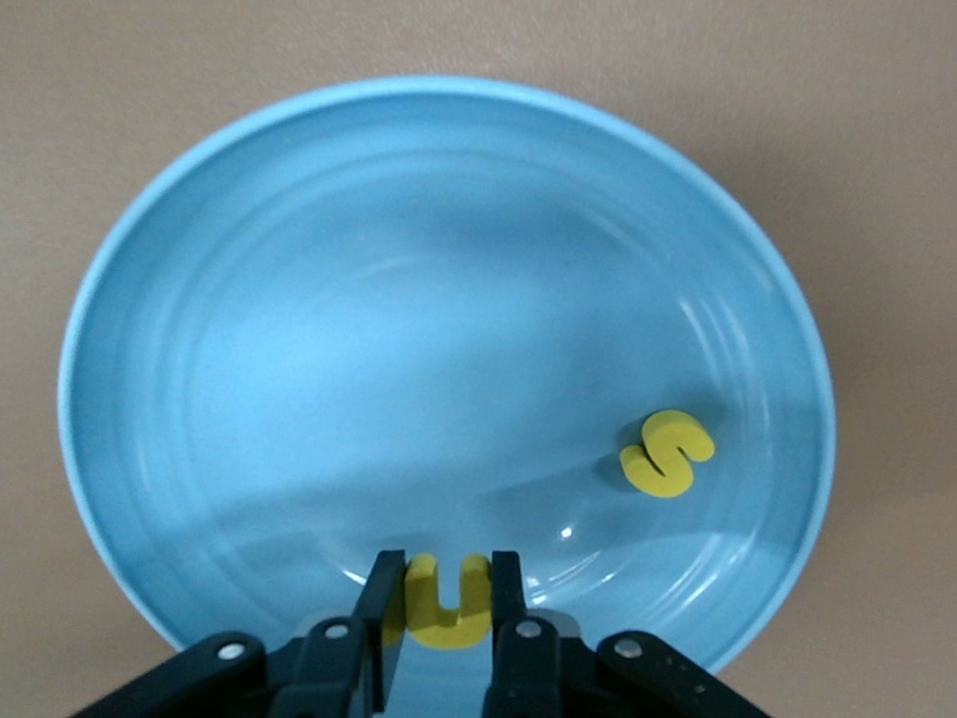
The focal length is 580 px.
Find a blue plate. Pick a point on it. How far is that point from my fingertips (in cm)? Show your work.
Where the fingertips would meet: at (446, 584), depth ≈ 16.4 cm
Blue plate: at (391, 320), depth ≈ 15.5 cm
Ahead = object depth − fingertip depth = 15.5 − 16.4 = -0.9 cm
Right of the fingertips ≈ -1.4 cm
Down from the fingertips ≈ -7.4 cm
Straight-line distance = √(ahead² + right² + down²) = √((-0.9)² + (-1.4)² + (-7.4)²) = 7.6 cm
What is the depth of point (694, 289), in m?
0.142
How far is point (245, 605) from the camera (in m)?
0.178
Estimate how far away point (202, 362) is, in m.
0.157
